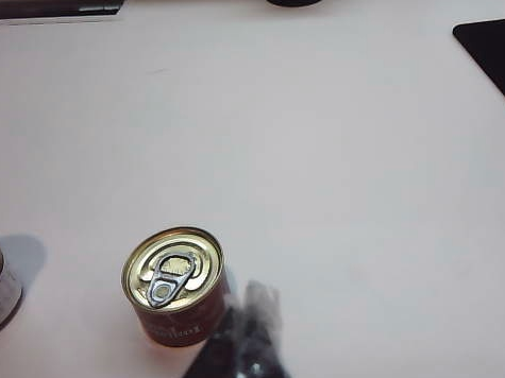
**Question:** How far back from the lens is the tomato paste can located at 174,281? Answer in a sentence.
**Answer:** That's 25.8cm.

